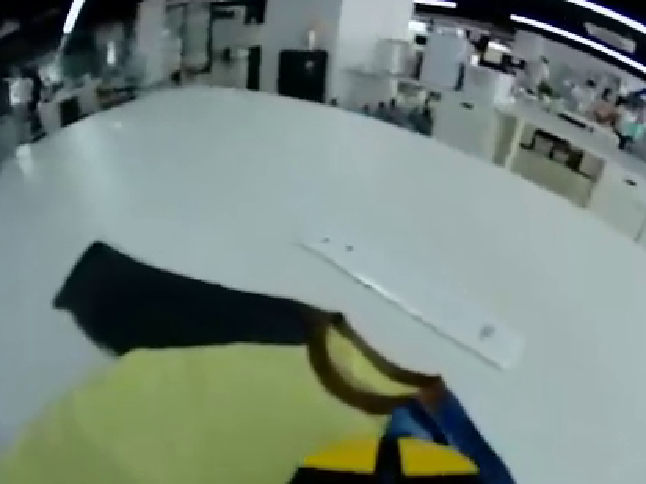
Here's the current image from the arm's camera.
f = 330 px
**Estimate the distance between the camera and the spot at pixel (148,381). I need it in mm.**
252 mm.

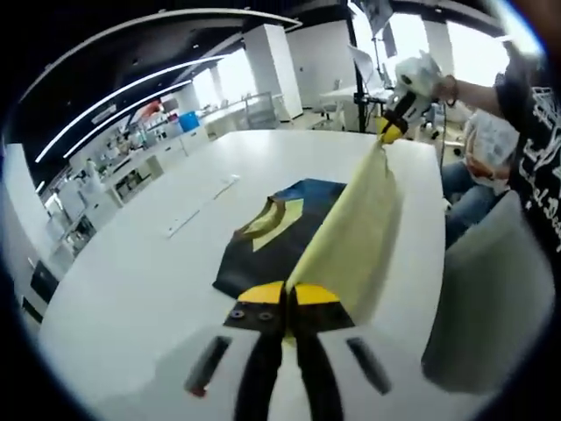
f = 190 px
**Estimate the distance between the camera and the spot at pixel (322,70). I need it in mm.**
3959 mm.

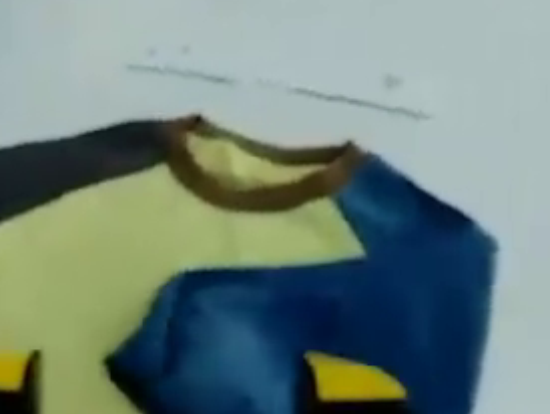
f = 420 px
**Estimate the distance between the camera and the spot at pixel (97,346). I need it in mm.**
185 mm.

